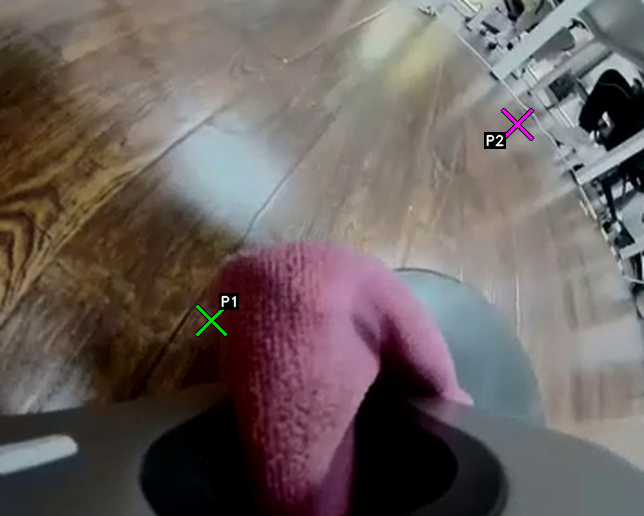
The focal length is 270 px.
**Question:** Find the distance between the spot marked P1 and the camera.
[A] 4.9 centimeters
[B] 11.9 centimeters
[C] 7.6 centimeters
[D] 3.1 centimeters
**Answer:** B

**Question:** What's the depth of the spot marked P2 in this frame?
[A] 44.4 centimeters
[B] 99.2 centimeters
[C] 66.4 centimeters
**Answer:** C

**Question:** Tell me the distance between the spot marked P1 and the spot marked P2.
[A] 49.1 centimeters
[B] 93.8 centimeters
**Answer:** B

